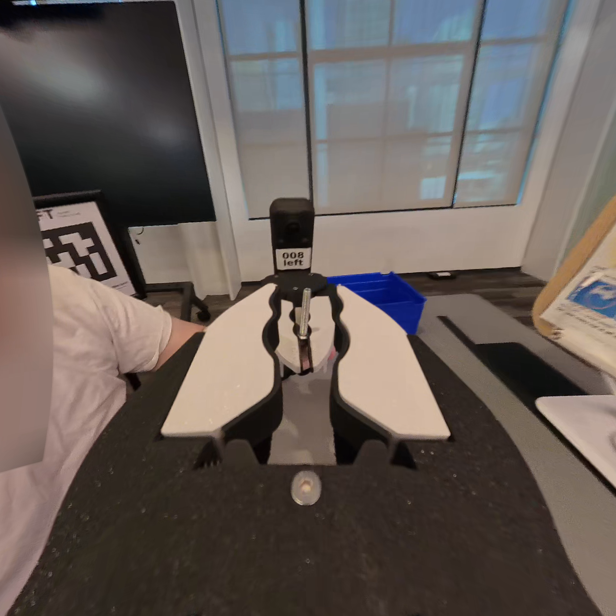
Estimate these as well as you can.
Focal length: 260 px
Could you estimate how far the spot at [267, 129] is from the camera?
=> The camera is 253.0 centimetres from the spot at [267, 129].
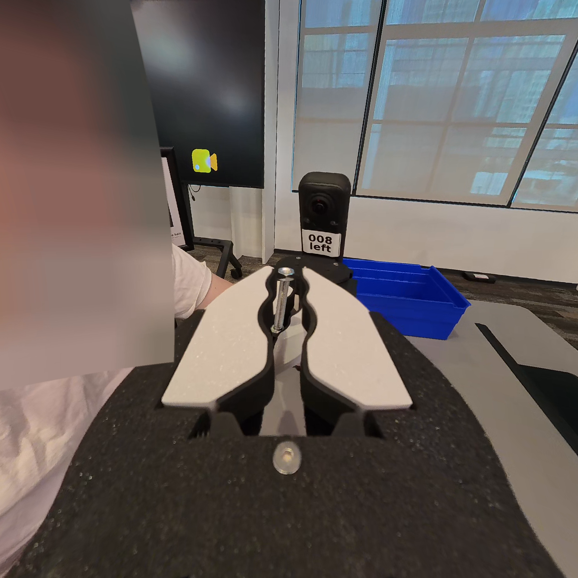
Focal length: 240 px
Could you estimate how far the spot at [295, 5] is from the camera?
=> The camera is 211.6 centimetres from the spot at [295, 5].
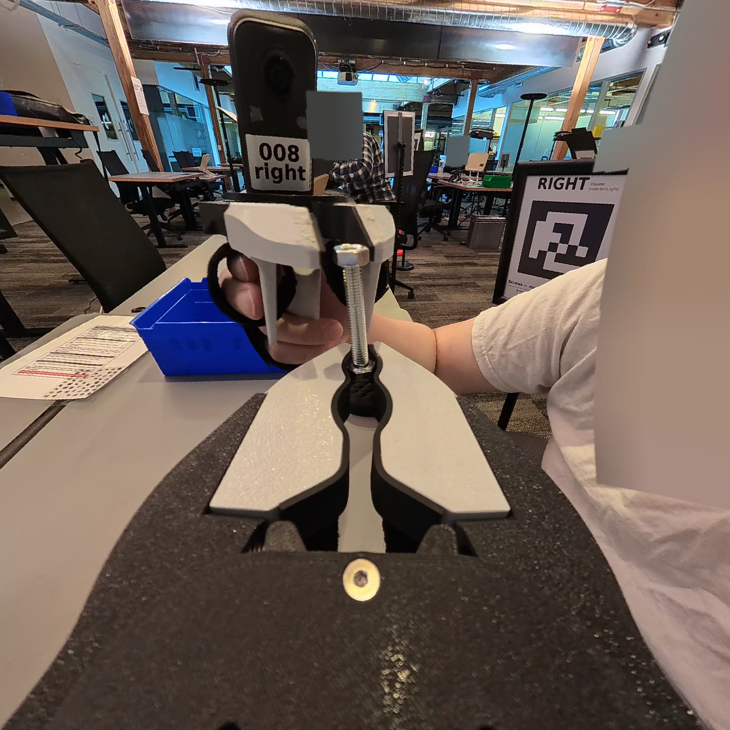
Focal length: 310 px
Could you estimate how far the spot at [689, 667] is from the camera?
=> The camera is 20.6 centimetres from the spot at [689, 667].
